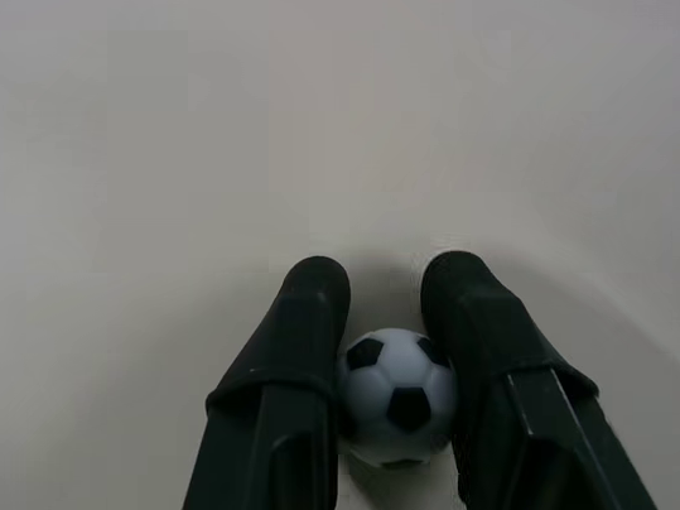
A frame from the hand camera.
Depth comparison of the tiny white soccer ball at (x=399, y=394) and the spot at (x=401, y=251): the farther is the spot at (x=401, y=251).
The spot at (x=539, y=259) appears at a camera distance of 102 mm.
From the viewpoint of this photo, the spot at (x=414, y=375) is 74 mm away.
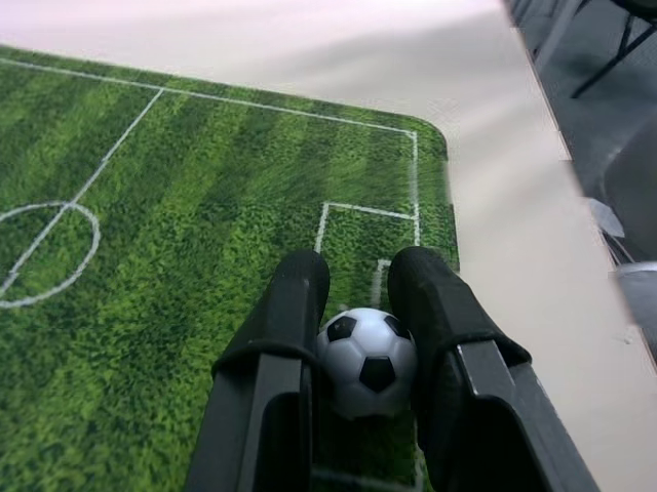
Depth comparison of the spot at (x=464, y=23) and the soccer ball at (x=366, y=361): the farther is the spot at (x=464, y=23).
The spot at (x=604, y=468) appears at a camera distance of 82 mm.
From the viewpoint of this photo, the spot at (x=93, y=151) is 137 mm away.
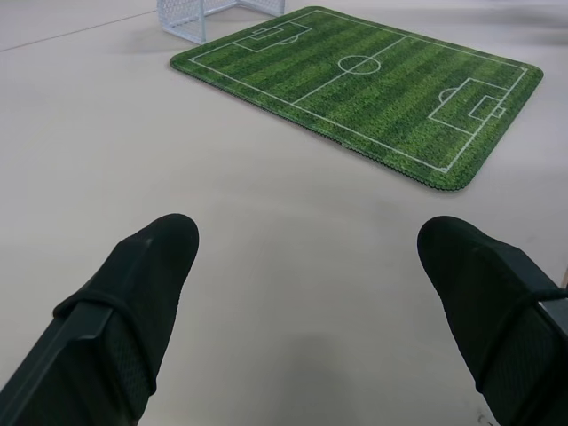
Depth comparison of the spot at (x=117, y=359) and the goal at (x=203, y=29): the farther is the goal at (x=203, y=29).
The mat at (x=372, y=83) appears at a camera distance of 237 mm.
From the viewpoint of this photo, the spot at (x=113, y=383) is 61 mm away.
